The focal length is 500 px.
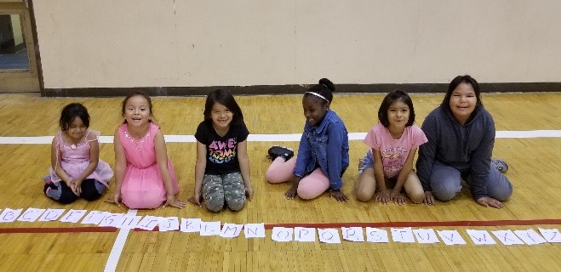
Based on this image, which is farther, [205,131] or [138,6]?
[138,6]

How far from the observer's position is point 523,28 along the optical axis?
231 inches

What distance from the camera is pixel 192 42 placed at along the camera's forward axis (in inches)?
226

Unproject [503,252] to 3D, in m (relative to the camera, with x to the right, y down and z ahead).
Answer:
(1.20, 0.63, 2.75)

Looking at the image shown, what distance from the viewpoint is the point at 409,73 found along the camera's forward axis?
601cm

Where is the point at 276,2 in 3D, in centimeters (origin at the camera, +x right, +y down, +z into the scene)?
(-5, -151, 565)

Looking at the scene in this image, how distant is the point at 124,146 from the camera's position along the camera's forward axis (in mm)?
3139

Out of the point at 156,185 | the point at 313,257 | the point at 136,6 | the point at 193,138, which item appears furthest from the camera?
the point at 136,6

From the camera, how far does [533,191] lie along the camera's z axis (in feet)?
11.3

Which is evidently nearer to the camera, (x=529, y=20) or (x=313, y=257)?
(x=313, y=257)

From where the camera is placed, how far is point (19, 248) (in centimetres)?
271

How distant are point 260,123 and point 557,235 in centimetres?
274

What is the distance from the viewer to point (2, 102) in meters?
5.56

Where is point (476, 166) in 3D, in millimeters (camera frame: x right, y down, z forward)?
(1242, 191, 3225)

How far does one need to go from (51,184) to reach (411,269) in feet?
7.52

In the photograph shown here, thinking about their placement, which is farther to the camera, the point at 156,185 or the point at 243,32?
the point at 243,32

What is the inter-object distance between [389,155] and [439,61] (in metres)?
3.10

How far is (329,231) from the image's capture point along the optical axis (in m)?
2.93

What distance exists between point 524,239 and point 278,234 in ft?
4.53

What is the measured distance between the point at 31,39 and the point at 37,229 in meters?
3.64

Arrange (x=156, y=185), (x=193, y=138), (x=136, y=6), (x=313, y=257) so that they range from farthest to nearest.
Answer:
(x=136, y=6) > (x=193, y=138) > (x=156, y=185) > (x=313, y=257)

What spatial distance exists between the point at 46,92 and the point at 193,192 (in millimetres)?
3334

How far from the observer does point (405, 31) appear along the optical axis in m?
5.83
